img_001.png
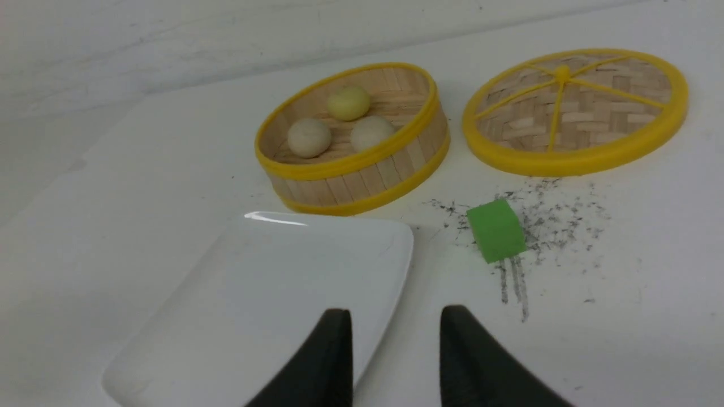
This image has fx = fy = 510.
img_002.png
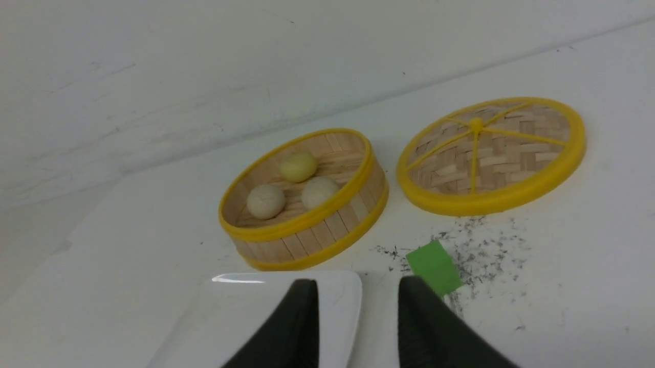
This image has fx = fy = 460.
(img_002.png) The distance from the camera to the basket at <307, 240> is 19.1 in.
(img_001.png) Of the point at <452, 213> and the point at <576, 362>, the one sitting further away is the point at <452, 213>.
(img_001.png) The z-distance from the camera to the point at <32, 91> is 40.7 in.
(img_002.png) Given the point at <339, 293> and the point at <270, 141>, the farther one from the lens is the point at <270, 141>.
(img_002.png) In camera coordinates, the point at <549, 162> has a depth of 17.5 in.
